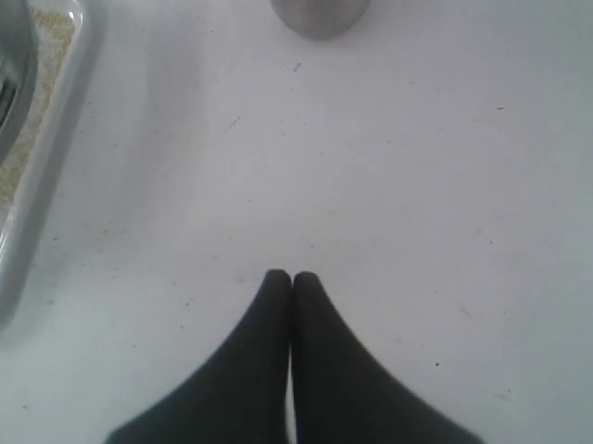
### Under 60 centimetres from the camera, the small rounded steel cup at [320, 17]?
Yes

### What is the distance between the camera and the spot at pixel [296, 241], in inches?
About 11.3 inches

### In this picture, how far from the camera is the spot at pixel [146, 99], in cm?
About 32.6 centimetres

